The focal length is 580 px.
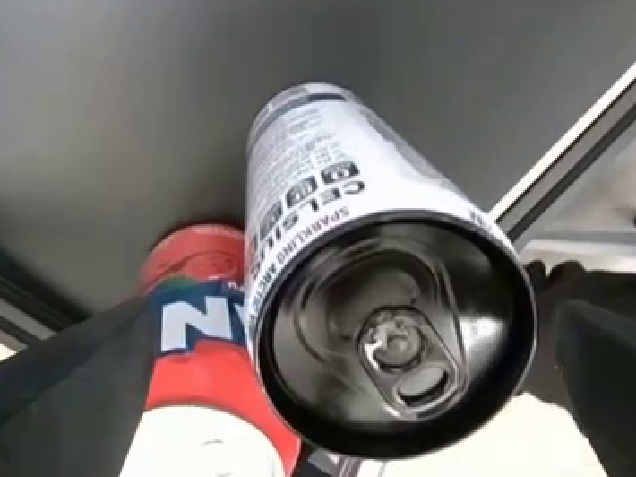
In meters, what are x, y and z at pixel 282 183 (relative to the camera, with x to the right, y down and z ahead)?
(-0.009, -0.014, 0.143)

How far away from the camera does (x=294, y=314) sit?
11.4cm

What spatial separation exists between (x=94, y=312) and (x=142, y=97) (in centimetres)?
10.6

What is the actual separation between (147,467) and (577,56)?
0.776ft

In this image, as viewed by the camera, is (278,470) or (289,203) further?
(278,470)

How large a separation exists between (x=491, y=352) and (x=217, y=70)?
0.548ft

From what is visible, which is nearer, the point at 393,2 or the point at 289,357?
the point at 289,357

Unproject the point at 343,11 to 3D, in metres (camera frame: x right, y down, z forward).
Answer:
(0.010, -0.093, 0.234)

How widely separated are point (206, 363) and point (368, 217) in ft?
0.263

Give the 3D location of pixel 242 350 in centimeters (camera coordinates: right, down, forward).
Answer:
(-2.2, 3.3, 17.2)

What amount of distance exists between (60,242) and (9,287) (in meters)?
0.031

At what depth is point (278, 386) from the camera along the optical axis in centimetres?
11.8

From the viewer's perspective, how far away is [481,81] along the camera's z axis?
254 mm

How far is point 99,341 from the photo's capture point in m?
0.082

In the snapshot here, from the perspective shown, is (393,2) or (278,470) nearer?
(278,470)

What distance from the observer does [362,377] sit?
124mm

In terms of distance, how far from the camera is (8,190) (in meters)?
0.245

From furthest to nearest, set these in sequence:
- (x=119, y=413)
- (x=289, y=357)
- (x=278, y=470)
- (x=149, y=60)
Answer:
(x=149, y=60)
(x=278, y=470)
(x=289, y=357)
(x=119, y=413)

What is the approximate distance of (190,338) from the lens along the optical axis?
0.170 meters

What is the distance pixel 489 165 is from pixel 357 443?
0.181m

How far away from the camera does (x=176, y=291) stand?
0.194 m

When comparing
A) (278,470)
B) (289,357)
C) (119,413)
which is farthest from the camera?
(278,470)

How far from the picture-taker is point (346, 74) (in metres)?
0.245
